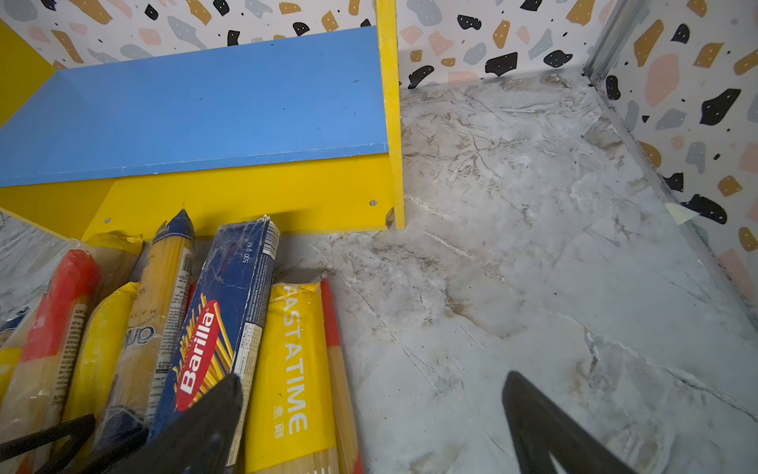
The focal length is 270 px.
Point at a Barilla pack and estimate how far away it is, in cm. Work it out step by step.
Pixel: (222, 330)
Endpoints: (181, 327), (259, 343)
Span in the image = √((259 − 181)² + (343 − 327)²) = 80 px
Real span ≈ 7.7 cm
Depth = focal length × real span / span in the image = 270 × 7.7 / 80 = 26.0 cm
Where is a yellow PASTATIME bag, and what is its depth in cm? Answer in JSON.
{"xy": [290, 440], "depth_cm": 21.0}
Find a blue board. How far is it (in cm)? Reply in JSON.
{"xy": [280, 101], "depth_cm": 28.1}
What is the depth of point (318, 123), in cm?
25.6
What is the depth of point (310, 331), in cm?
25.7
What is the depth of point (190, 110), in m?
0.293
